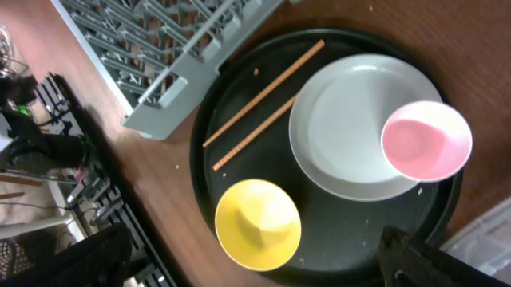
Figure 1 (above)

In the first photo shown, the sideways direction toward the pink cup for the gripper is right.
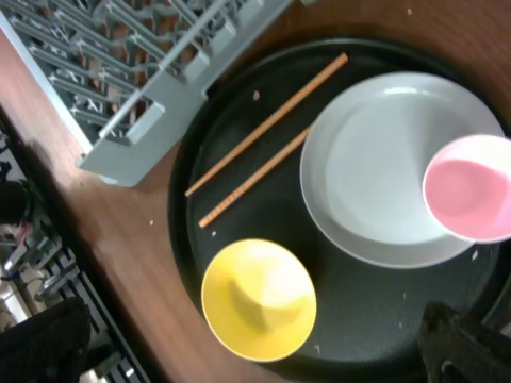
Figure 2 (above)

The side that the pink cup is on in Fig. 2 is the right.
